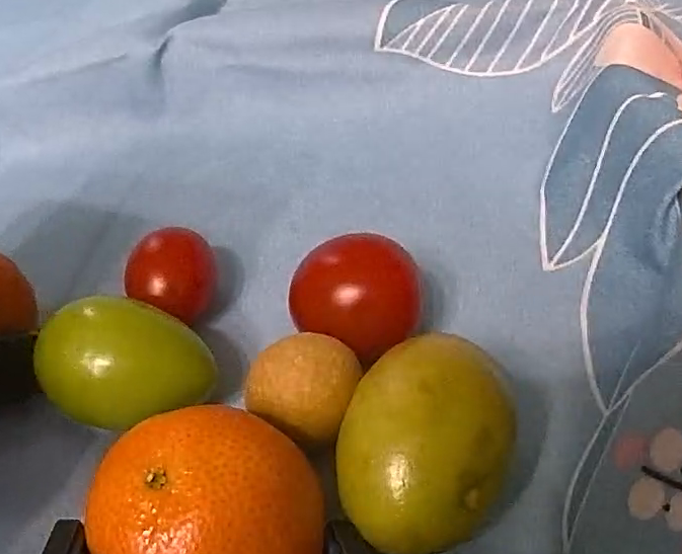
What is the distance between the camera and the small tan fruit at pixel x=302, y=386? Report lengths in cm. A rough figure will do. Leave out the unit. 13
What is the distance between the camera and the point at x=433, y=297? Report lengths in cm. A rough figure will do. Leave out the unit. 16
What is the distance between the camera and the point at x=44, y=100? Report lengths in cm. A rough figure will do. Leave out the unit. 24
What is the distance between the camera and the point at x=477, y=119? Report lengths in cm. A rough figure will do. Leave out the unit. 20
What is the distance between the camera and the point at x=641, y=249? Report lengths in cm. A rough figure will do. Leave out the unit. 15
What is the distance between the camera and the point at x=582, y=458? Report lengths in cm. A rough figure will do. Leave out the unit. 12
